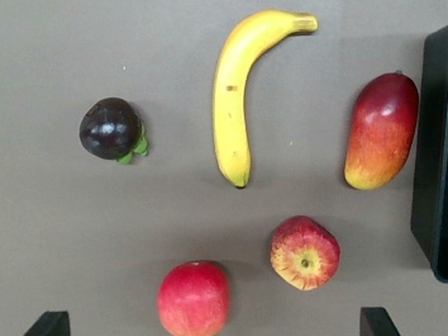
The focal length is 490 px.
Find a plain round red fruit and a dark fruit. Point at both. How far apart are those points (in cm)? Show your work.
Plain round red fruit: pixel (192, 293), depth ≈ 48.9 cm
Dark fruit: pixel (112, 128), depth ≈ 47.6 cm
Offset across the image ≈ 18.1 cm
Depth offset = 48.9 - 47.6 = 1.3 cm
Straight-line distance = √(offset across the image² + depth offset²) = √(18.1² + 1.3²) = 18.1 cm
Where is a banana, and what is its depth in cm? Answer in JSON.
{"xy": [263, 28], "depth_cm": 47.9}
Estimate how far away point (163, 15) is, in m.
0.510
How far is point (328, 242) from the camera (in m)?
0.479
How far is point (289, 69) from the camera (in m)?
0.516
